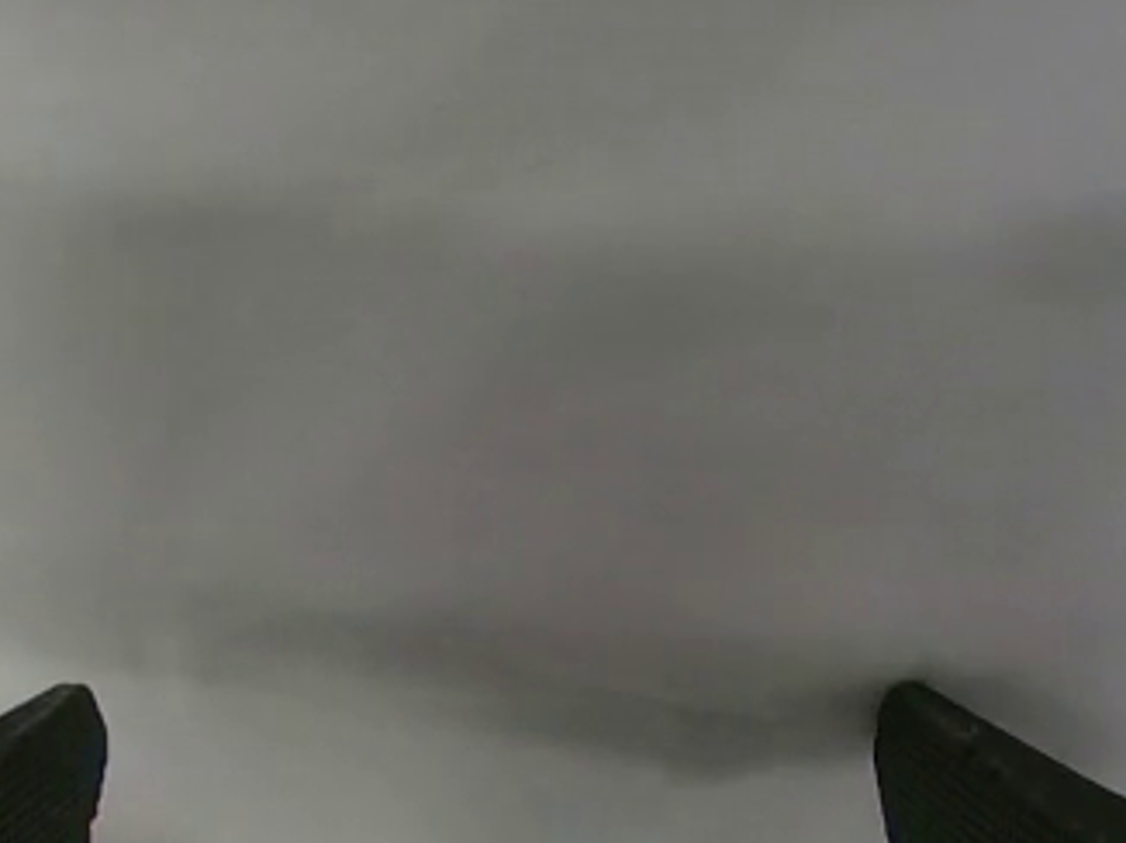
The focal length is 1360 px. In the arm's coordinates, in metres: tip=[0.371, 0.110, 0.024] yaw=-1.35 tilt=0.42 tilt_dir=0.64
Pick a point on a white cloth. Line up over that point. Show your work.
White cloth: at (961, 198)
Where the gripper would land: (507, 653)
Gap right in the image ≈ 0.044 m
Gap up in the image ≈ 0.056 m
Image right, in the arm's axes = (cos(yaw), sin(yaw)) = (cos(-1.35), sin(-1.35)) = (0.219, -0.976)
Image up, in the arm's axes = (-sin(yaw), cos(yaw)) = (0.976, 0.219)
Move = gap right * image right + gap up * image up = 0.044 * (0.219, -0.976) + 0.056 * (0.976, 0.219) = (0.064, -0.031) m
Goal = tip + move = (0.371, 0.110) + (0.064, -0.031) = (0.435, 0.079) m
Distance to move = sqrt(0.064^2 + (-0.031)^2) = 0.071 m
Already lined up (within 0.02 m)? 0.071 >= 0.02, so no
